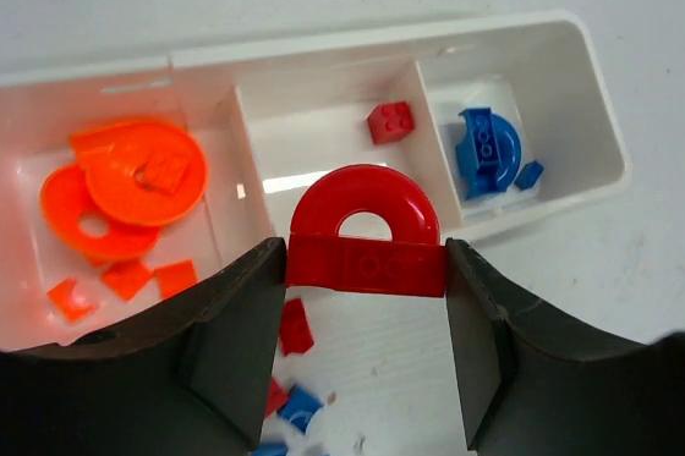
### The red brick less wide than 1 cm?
nope

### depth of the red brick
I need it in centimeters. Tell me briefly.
Close to 24.1 cm.

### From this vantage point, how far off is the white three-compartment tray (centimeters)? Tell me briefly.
Somewhere near 24.9 cm.

